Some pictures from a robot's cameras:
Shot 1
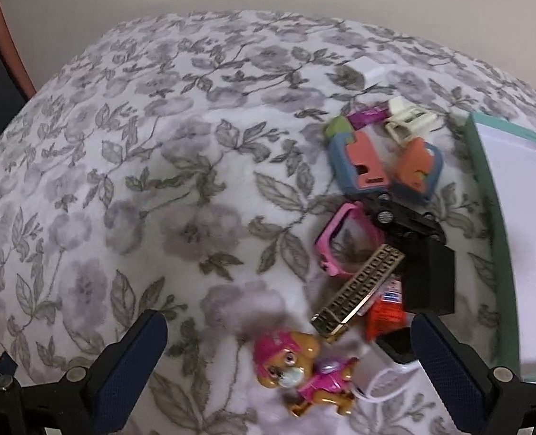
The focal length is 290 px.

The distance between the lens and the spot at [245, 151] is 29 cm.
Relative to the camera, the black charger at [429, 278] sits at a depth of 17 cm.
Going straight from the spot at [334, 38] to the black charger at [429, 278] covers 41 cm.
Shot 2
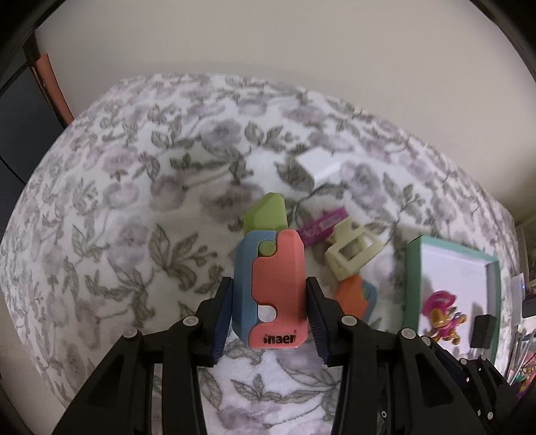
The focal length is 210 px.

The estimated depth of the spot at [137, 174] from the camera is 24 cm.
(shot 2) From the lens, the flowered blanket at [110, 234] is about 20 cm away.
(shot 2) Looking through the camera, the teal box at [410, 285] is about 18 cm away.
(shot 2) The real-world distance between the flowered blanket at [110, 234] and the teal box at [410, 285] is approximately 35 cm.
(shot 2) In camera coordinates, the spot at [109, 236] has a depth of 20 cm.
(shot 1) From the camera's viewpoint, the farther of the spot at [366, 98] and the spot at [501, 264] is the spot at [366, 98].
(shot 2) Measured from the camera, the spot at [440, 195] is 24 cm away.
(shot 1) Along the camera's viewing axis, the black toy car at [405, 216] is 21 cm out.
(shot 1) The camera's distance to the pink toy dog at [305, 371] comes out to 16 cm.
